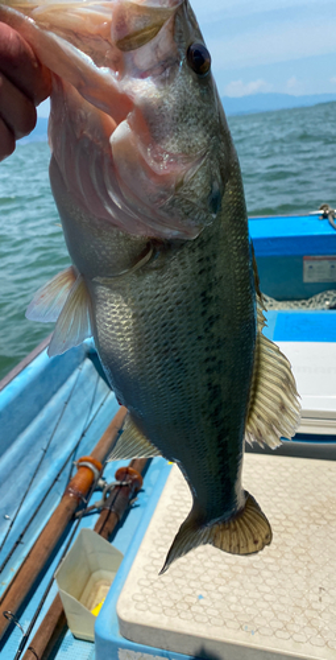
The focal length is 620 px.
The white plastic container at <86, 581> has a depth from the camera of 1.009 metres.
